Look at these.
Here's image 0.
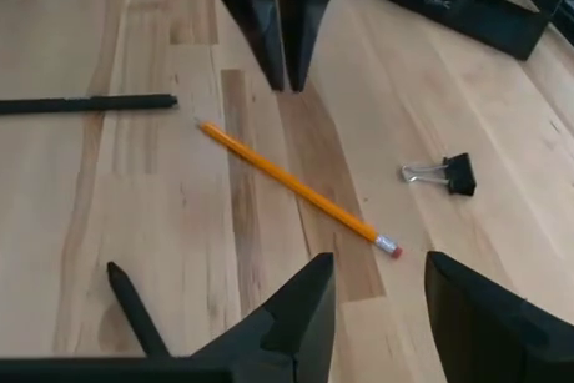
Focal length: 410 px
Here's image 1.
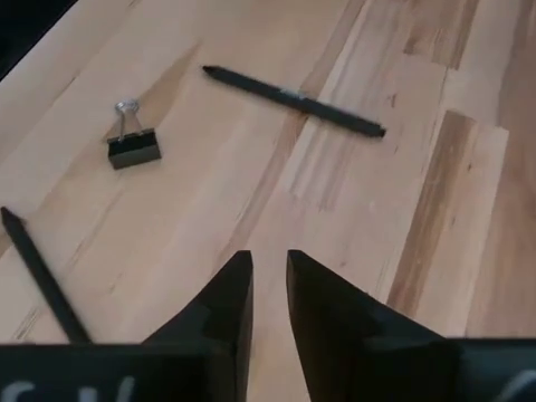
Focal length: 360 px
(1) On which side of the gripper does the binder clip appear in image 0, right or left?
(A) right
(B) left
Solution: A
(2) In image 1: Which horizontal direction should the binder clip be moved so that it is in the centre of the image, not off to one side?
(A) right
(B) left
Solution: A
